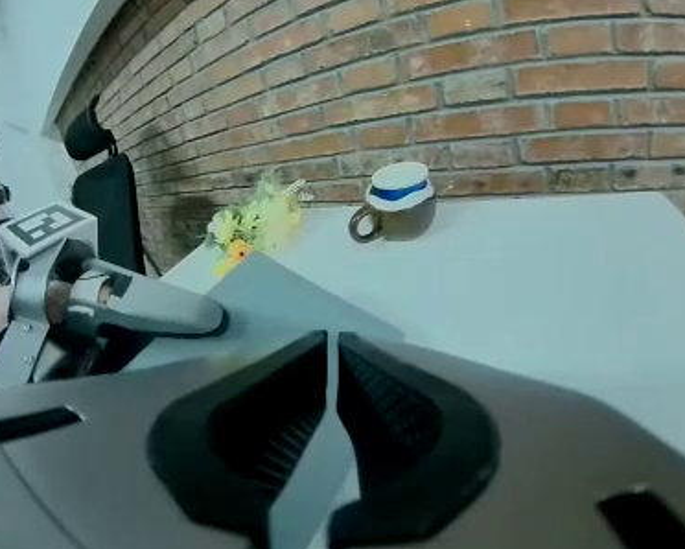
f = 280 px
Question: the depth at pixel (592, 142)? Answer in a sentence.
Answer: The camera sees pixel (592, 142) at a depth of 34.0 cm.

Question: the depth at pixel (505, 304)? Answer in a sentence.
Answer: The camera sees pixel (505, 304) at a depth of 25.3 cm.

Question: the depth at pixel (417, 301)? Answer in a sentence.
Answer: The camera sees pixel (417, 301) at a depth of 29.4 cm.

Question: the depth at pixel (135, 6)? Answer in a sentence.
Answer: The camera sees pixel (135, 6) at a depth of 47.2 cm.

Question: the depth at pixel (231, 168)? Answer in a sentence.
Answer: The camera sees pixel (231, 168) at a depth of 74.1 cm.

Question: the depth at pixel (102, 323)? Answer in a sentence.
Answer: The camera sees pixel (102, 323) at a depth of 16.0 cm.

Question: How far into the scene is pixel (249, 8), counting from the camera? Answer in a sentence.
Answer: The distance between the lens and pixel (249, 8) is 39.8 cm.

